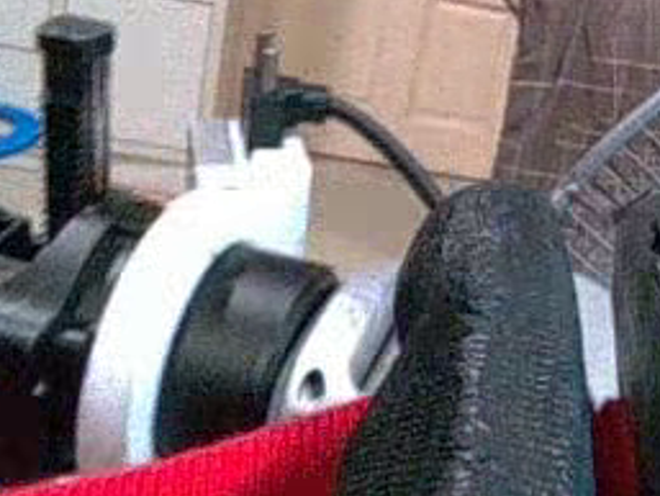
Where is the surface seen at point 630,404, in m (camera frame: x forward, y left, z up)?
(0.080, -0.023, -0.012)

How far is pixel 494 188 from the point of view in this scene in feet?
0.29

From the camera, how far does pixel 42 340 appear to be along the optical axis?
190mm

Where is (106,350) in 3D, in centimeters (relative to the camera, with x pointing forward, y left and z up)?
(18.3, 3.6, -1.7)

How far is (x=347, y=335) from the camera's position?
0.630 ft

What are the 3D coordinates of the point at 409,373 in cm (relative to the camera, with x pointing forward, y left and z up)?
(7.0, -0.5, -0.8)

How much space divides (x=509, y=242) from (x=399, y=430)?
0.070 feet

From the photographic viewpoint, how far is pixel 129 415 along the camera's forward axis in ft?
0.60

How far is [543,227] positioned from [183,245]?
0.383ft

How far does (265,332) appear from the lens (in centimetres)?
18.8

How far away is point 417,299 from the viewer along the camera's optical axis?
7.9 cm

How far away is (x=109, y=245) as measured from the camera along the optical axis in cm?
21.1

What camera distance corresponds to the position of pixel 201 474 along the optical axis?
0.376 ft

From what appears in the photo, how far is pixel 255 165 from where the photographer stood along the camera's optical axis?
0.22 metres
